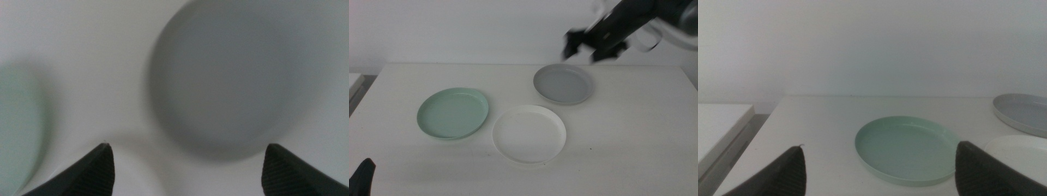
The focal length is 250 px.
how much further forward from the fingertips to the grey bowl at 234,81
15.9 cm
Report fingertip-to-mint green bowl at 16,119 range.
32.7 cm
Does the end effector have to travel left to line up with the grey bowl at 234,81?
No
